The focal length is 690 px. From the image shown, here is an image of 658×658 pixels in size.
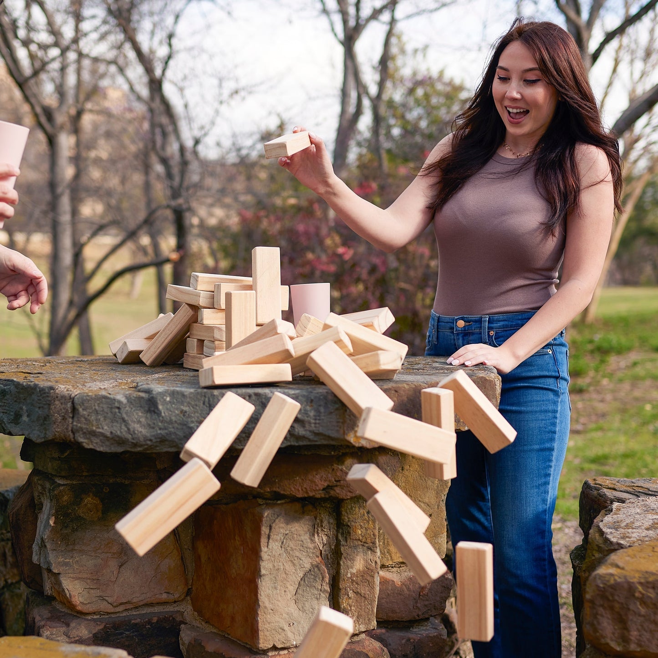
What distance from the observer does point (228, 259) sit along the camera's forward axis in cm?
792

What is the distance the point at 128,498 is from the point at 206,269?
630cm

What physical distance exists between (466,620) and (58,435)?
113 centimetres

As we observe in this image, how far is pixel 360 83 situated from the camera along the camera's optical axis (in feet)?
20.3

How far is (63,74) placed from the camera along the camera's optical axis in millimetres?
5426

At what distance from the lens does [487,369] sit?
200 centimetres

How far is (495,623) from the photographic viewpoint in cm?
228

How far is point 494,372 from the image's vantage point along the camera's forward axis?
198cm

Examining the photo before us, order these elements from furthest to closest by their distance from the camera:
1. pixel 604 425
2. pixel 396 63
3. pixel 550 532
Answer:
pixel 396 63, pixel 604 425, pixel 550 532

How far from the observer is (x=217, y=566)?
2170 mm

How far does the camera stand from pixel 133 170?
335 inches

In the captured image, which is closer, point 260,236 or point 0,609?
point 0,609

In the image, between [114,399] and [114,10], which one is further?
[114,10]

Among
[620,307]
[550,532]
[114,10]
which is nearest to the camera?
[550,532]

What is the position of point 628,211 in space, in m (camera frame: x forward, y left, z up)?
(12.66, -5.52, 2.17)

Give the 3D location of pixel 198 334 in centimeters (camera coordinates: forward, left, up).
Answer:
(214, 41, -2)

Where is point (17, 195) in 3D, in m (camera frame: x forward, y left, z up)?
(2.01, 0.91, 0.39)

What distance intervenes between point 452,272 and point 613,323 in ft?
33.8

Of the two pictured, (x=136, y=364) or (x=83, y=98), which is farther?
(x=83, y=98)

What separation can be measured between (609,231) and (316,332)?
3.17ft

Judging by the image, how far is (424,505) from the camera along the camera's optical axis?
2379 millimetres

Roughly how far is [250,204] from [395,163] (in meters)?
1.65

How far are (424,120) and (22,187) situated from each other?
260 inches
